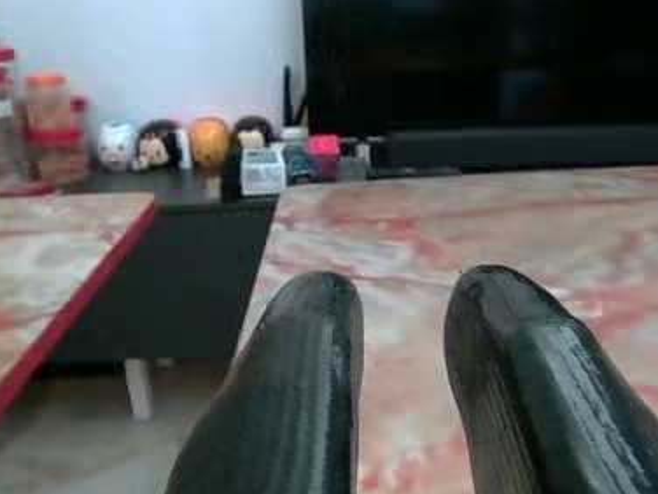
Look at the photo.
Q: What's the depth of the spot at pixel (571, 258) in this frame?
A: About 59.8 centimeters.
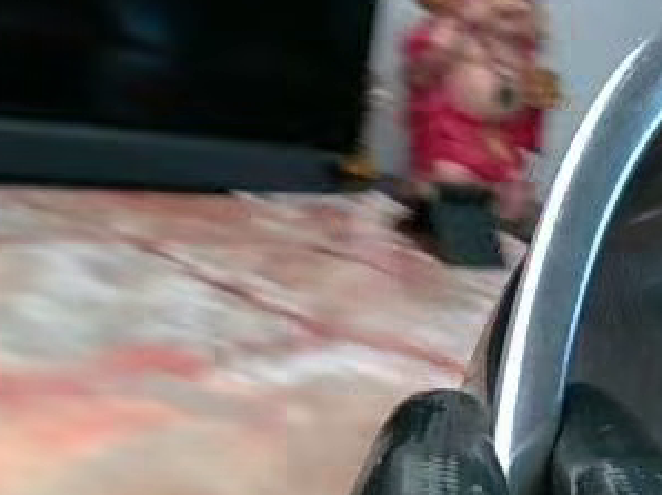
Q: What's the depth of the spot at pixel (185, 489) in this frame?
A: About 36.9 centimeters.
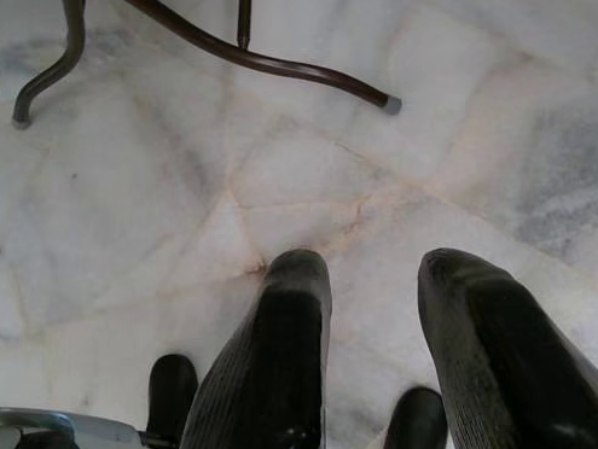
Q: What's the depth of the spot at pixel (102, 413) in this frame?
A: About 69.8 centimeters.
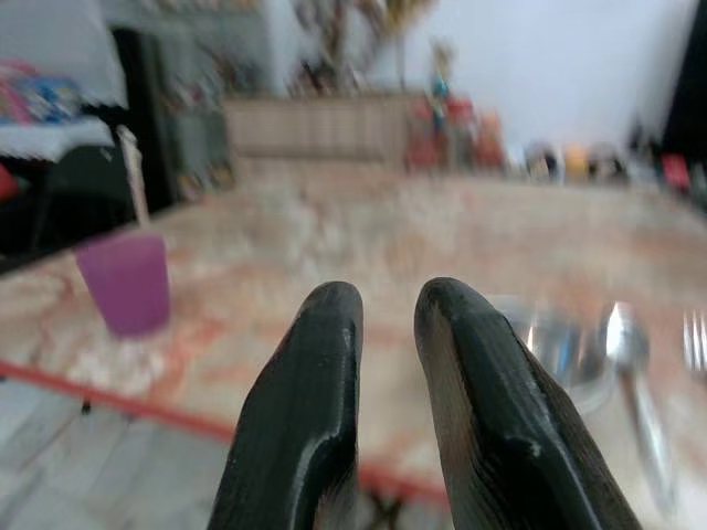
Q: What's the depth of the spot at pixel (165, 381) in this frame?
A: About 36.9 centimeters.
